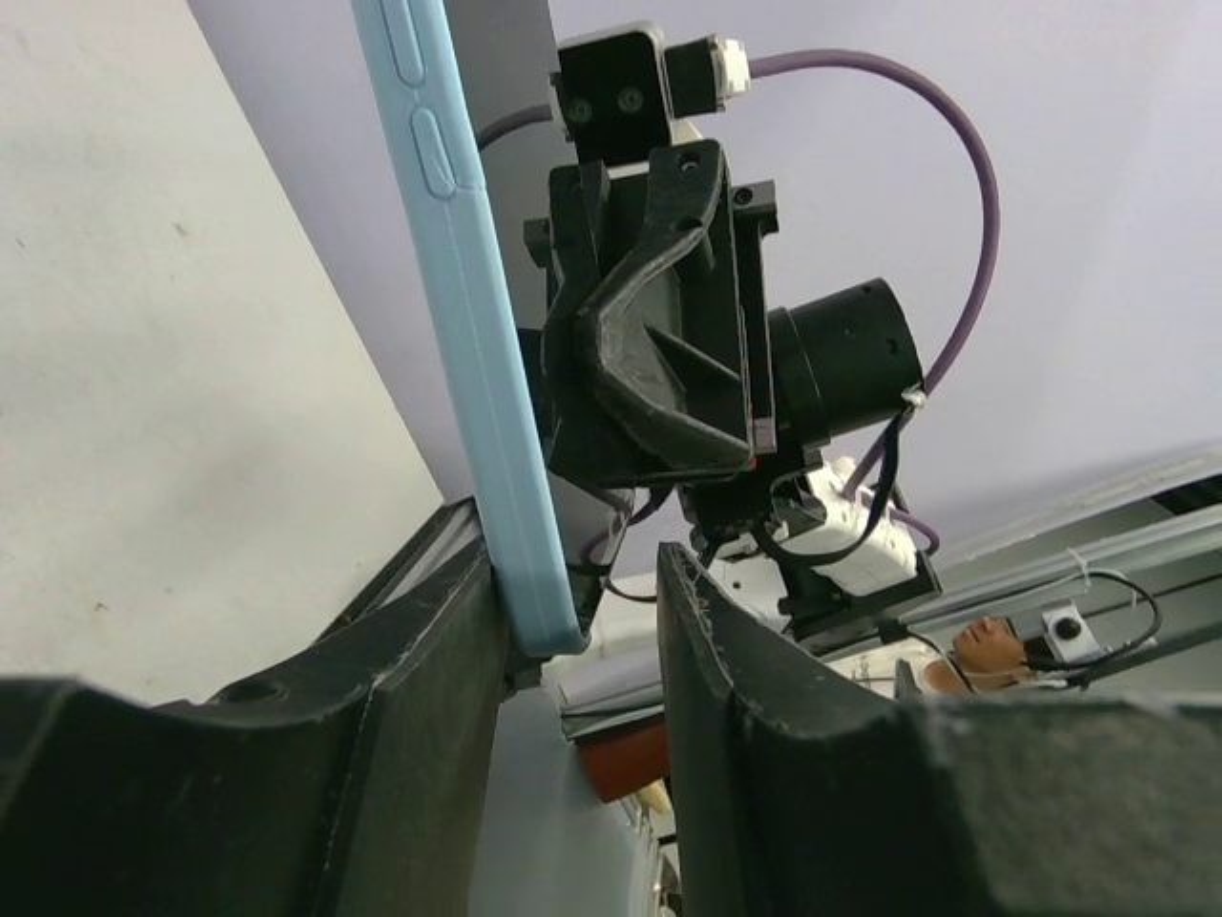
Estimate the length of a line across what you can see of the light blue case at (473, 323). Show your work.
True span ~ 1.2 cm
Edges: (435, 333), (511, 314)
Span in pixels = sqrt((511 - 435)**2 + (333 - 314)**2) = 78 px
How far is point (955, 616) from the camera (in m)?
0.784
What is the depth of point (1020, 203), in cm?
73.9
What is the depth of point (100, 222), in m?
0.500
